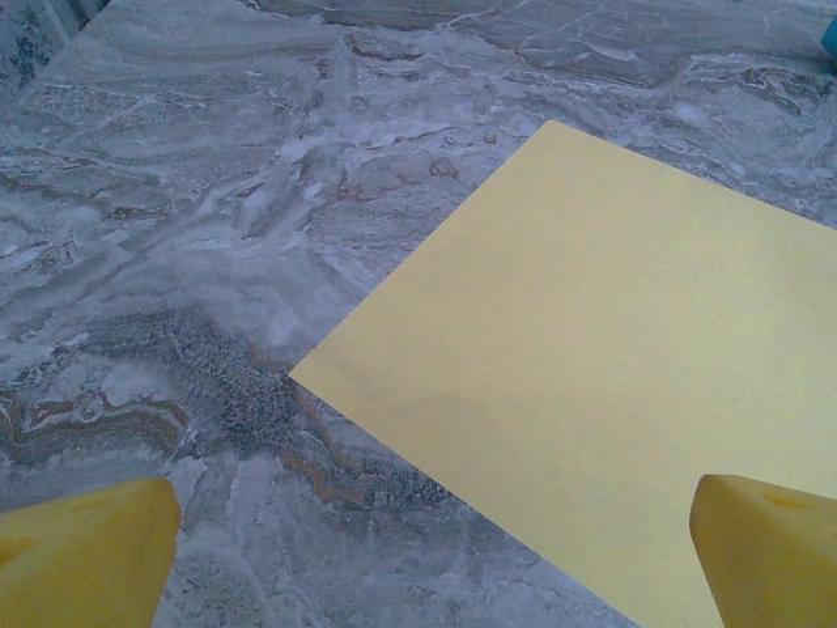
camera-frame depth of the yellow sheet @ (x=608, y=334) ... 187 millimeters
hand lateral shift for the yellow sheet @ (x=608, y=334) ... 64 millimeters right
